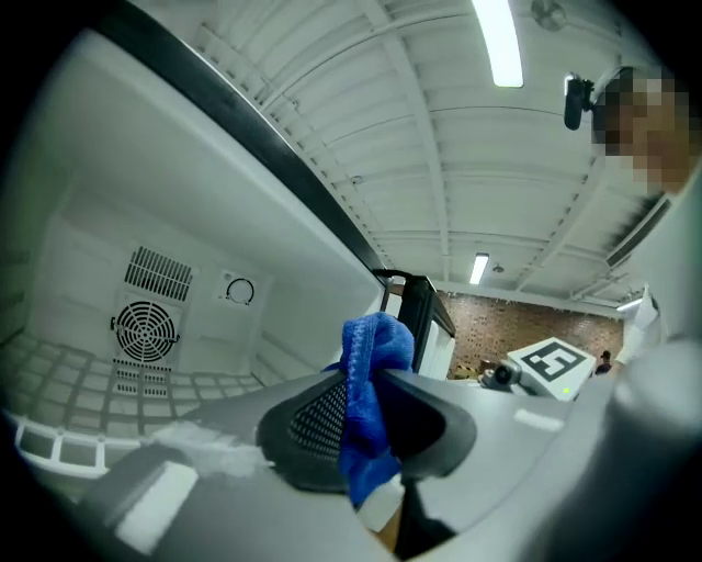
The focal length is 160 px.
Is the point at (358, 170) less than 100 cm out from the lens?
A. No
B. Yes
A
